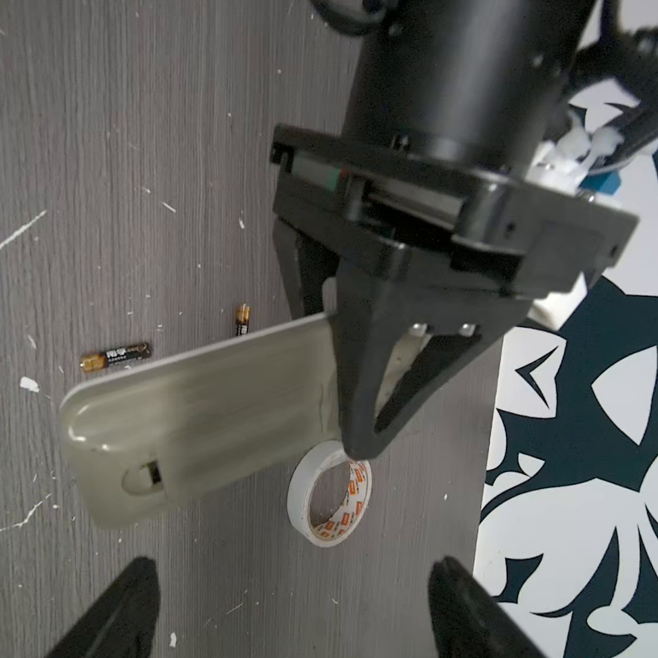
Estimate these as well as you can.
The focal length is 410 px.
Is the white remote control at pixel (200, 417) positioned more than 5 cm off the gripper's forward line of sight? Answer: no
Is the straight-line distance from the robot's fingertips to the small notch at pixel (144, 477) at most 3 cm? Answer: no
